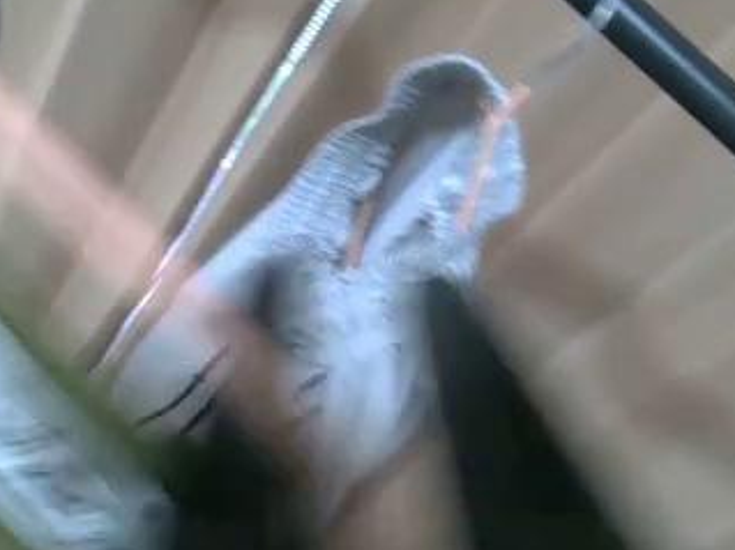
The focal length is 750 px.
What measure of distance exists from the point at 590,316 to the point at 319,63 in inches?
12.45

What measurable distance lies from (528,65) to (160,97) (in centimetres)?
35.9

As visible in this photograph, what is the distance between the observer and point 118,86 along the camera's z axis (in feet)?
2.413

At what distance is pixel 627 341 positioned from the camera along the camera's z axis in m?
0.652

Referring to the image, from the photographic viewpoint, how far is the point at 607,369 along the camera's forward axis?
672 millimetres

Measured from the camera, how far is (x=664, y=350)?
64.4 cm

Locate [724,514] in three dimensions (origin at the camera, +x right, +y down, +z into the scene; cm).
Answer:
(32.4, 21.9, 70.2)

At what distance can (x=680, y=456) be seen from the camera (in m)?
0.689

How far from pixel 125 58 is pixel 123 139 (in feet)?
0.308

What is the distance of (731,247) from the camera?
0.584 m

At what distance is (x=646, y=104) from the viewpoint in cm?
55.4

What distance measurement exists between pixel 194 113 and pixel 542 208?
341mm

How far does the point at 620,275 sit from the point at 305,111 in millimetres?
302

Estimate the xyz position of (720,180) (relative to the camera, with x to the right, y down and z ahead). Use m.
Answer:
(0.250, -0.067, 0.565)

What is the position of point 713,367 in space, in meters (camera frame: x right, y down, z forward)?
(0.280, 0.076, 0.635)

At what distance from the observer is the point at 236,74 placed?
2.291ft

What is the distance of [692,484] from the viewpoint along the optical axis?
27.51 inches

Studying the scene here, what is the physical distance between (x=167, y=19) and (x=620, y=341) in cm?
48.7
